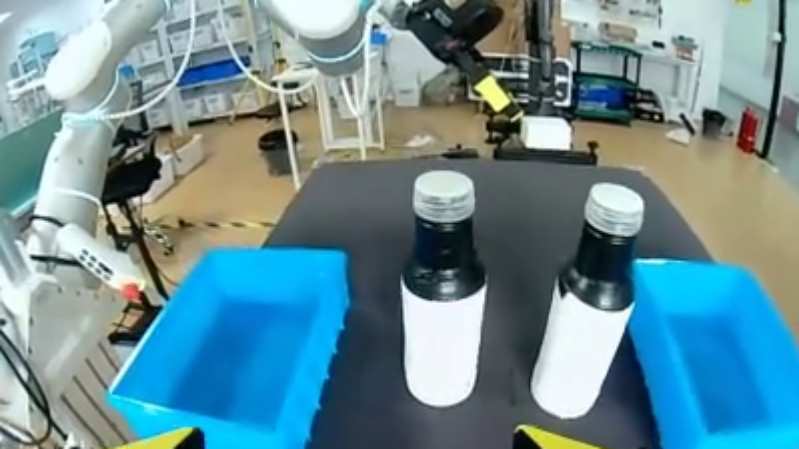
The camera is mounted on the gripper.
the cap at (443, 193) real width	3.8 cm
